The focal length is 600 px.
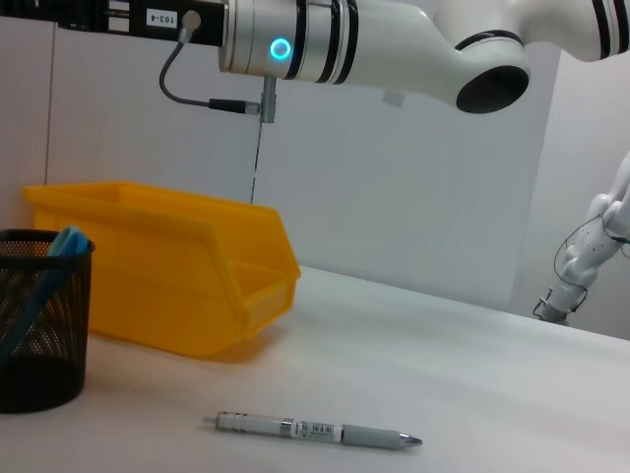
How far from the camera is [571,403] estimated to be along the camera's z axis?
1.754 feet

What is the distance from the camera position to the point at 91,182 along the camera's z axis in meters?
0.620

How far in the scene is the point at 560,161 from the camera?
94.39 inches

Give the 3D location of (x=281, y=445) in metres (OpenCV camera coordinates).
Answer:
(-0.018, 0.135, 0.394)

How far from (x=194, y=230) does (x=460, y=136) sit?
0.470 metres

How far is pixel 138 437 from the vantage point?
381 millimetres

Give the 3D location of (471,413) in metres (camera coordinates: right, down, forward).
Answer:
(0.130, 0.140, 0.485)

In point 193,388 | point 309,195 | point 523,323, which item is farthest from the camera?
point 309,195

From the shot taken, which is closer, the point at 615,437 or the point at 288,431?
the point at 288,431

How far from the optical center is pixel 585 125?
7.714 feet

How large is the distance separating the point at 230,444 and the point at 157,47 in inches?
18.28

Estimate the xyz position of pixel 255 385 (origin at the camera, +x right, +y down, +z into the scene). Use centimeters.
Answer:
(-4.2, 11.7, 47.7)

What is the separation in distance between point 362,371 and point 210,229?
0.625 feet

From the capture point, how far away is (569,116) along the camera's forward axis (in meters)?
2.366

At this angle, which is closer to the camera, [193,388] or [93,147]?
[193,388]

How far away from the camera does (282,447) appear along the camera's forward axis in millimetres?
391

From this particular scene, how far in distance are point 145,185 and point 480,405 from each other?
0.396 m

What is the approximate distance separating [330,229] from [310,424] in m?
0.515

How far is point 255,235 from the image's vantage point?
1.978 ft

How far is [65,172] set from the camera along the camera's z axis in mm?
585

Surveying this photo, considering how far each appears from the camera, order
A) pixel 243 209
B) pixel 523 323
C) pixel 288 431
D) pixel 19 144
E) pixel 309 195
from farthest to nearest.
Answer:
pixel 309 195 → pixel 523 323 → pixel 243 209 → pixel 19 144 → pixel 288 431

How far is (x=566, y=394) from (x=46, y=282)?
0.449 m

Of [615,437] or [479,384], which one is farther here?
[479,384]
